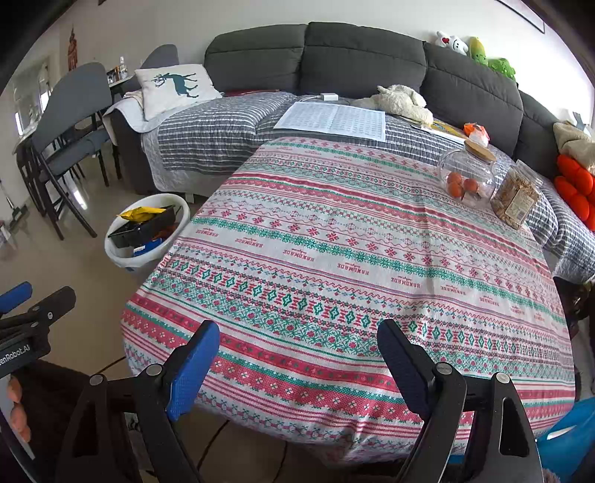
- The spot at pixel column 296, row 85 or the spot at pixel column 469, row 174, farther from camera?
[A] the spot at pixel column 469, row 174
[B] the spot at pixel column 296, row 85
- B
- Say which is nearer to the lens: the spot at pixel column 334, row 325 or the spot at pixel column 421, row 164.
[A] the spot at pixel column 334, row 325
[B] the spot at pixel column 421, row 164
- A
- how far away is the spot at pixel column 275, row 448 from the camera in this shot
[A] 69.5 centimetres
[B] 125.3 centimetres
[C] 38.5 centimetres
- C
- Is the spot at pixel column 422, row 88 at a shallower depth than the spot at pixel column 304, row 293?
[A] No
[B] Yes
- A
